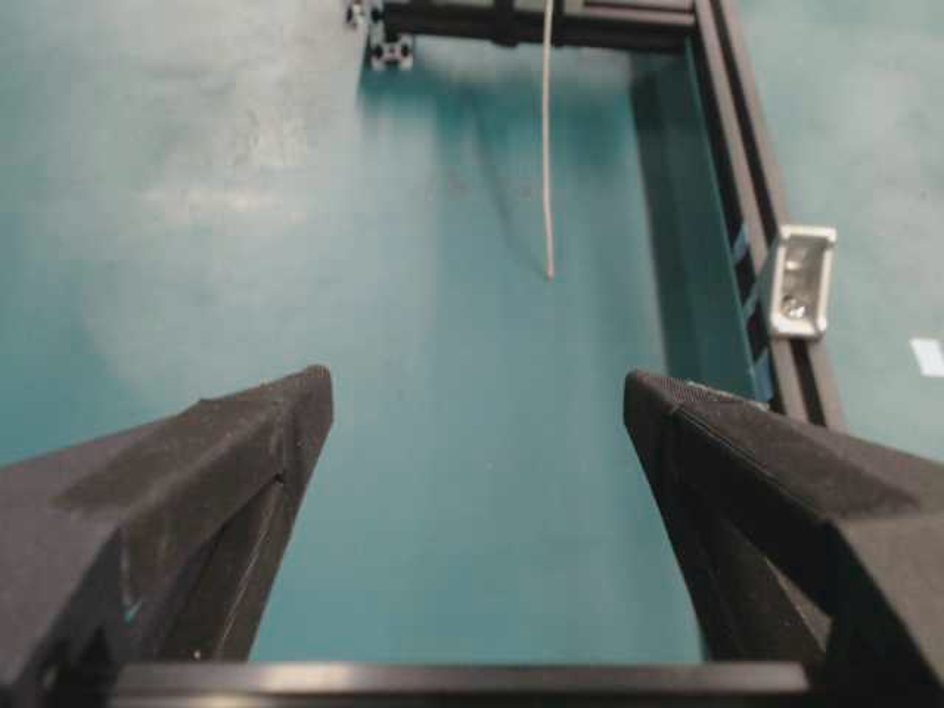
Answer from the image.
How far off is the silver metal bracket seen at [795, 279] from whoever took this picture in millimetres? 330 millimeters
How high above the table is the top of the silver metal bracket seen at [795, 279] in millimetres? 61 millimeters
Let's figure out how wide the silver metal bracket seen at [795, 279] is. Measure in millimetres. 23 millimeters
